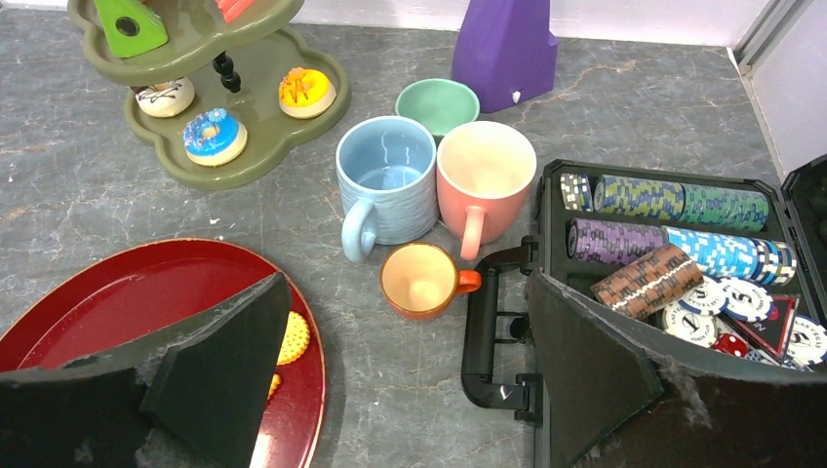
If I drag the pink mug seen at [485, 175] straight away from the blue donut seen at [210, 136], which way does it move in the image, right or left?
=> Right
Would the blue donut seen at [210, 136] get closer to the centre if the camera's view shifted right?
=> No
